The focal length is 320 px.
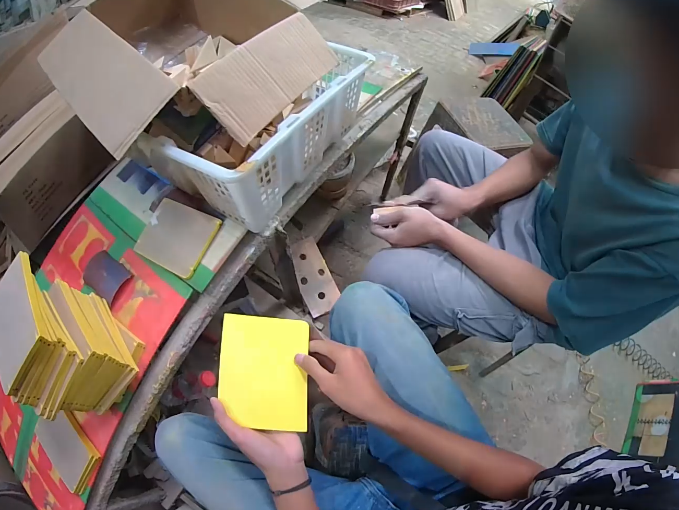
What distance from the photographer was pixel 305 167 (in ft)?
1.744

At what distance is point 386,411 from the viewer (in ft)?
1.039

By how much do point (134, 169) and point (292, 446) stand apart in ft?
1.968

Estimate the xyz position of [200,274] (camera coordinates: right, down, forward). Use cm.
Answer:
(-21.8, 2.8, 46.7)

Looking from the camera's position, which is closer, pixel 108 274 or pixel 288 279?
pixel 108 274

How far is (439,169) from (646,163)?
1.636 feet

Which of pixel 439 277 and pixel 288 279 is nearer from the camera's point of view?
pixel 439 277

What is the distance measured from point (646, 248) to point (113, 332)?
727mm

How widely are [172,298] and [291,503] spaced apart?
335 millimetres

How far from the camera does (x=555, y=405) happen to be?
0.972 m

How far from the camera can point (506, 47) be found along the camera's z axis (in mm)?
2117

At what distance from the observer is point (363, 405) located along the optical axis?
324mm

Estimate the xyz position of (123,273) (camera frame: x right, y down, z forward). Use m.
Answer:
(-0.373, 0.027, 0.460)

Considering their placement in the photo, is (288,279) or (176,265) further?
(288,279)

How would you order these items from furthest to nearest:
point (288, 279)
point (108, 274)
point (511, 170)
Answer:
1. point (288, 279)
2. point (511, 170)
3. point (108, 274)

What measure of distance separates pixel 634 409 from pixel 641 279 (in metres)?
1.363

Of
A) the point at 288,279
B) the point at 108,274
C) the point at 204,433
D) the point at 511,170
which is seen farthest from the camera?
the point at 288,279

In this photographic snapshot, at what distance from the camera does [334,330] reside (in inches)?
18.17

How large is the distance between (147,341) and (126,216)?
246 millimetres

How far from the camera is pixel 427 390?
38.5 cm

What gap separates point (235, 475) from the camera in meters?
0.334

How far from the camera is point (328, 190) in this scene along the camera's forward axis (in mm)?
878

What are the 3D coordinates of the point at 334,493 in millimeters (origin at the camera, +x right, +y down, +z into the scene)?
(-20, 324, 353)
